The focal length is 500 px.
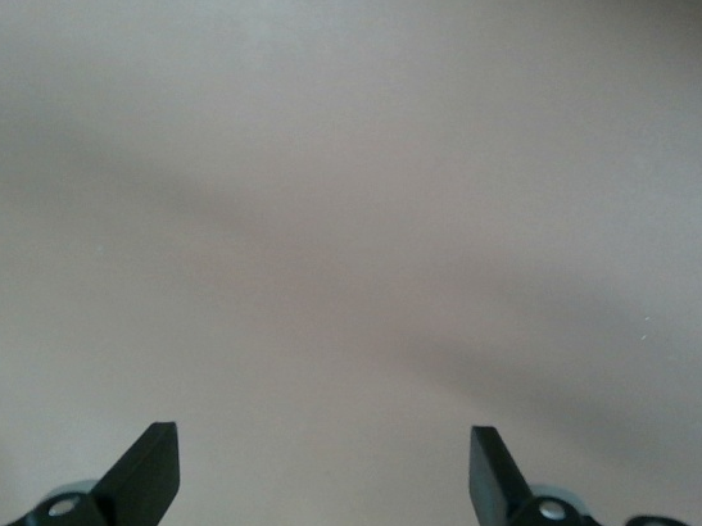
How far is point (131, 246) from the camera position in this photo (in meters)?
0.52

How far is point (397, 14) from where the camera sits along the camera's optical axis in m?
0.42

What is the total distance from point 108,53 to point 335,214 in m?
0.27

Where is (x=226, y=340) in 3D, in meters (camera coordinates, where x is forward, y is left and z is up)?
(0.530, 0.132, -0.082)

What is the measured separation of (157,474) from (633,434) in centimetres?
49.2

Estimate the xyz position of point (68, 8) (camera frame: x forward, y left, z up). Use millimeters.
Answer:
(470, 269, 242)

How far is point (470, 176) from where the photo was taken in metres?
0.45

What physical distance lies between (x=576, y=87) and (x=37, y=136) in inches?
20.52

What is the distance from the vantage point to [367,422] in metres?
0.53

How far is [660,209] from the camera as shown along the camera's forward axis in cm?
42.8

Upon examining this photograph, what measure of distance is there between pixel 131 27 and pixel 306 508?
1.756ft

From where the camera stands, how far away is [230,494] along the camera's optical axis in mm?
580

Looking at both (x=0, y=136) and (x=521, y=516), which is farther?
(x=0, y=136)

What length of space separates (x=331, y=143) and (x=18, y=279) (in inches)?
15.14

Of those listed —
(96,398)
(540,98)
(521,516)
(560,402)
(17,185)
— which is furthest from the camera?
(96,398)

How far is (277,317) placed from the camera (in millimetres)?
514

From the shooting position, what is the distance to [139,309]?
53.8cm

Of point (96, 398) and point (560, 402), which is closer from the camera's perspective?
point (560, 402)

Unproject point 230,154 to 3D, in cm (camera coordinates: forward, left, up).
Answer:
(47.9, 11.6, 10.5)

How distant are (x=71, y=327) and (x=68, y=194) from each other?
0.494 feet

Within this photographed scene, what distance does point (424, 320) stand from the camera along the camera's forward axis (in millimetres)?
489

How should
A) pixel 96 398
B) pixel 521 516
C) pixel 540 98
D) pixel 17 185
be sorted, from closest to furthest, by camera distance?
1. pixel 521 516
2. pixel 540 98
3. pixel 17 185
4. pixel 96 398

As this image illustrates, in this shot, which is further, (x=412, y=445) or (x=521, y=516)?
(x=412, y=445)
